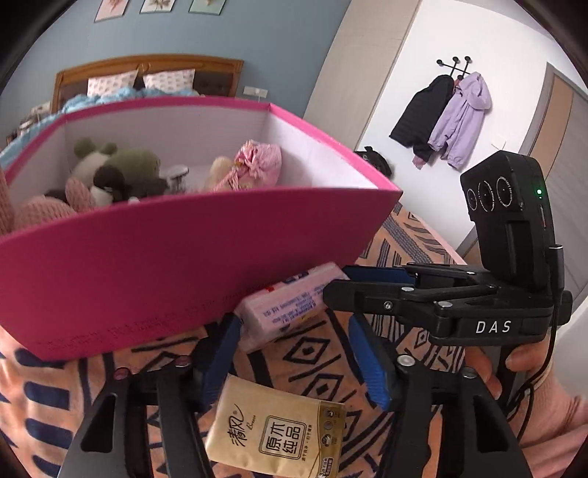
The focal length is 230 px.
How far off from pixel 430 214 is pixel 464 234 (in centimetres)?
28.1

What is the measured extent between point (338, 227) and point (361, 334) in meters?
0.07

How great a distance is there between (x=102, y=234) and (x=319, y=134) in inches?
8.86

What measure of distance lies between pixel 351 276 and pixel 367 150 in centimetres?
159.7

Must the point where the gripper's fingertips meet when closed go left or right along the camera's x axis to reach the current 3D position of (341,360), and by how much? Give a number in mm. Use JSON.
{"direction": "right", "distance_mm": 36}

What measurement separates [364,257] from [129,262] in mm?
244

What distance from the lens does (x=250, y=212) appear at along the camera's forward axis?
0.302 ft

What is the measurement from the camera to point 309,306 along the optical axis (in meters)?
0.13

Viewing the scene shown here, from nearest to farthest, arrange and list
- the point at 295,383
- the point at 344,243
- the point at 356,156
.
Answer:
the point at 295,383, the point at 344,243, the point at 356,156

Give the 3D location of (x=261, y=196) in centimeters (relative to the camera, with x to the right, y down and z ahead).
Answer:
(-1.4, -2.6, 8.9)

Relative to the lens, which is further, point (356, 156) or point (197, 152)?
point (197, 152)

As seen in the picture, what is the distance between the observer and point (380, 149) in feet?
5.07

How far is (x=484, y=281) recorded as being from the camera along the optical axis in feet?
0.38

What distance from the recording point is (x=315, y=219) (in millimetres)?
123

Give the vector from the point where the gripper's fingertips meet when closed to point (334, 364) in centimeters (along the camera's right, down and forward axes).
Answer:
(2.9, 4.5, 2.8)

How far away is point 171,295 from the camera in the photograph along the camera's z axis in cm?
10.2

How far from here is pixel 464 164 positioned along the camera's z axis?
104.1 centimetres

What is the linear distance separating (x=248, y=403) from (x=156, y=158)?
0.22 metres

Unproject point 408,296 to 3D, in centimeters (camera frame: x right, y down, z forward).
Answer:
(5.7, 1.8, 10.3)

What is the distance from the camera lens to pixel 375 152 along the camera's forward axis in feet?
4.71

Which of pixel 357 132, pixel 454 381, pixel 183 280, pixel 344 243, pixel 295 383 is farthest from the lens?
pixel 357 132

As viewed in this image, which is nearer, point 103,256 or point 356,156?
point 103,256

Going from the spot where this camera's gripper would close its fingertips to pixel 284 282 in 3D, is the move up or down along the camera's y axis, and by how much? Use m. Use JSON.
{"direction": "up", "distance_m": 0.022}

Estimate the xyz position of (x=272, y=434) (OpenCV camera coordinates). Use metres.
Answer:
(-0.012, 0.090, 0.091)

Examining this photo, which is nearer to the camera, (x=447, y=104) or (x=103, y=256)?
(x=103, y=256)

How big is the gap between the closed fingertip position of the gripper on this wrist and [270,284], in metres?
0.03

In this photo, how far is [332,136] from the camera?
188.8cm
